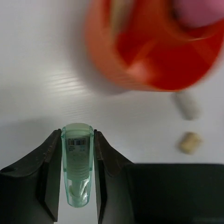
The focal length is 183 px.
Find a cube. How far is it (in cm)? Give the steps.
Location: (190, 142)
Opposite edges: (182, 152), (197, 133)
Apparent size = sqrt((197 - 182)^2 + (152 - 133)^2) = 24 px
Real size ≈ 4.3 cm
Depth = focal length * real size / apparent size = 183 * 4.3 / 24 = 32.8 cm
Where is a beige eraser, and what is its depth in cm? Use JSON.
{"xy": [187, 105], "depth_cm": 31.3}
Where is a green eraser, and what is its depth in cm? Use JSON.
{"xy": [77, 163], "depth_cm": 14.8}
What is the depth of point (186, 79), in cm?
20.8
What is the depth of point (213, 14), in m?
0.131
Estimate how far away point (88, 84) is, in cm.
26.4
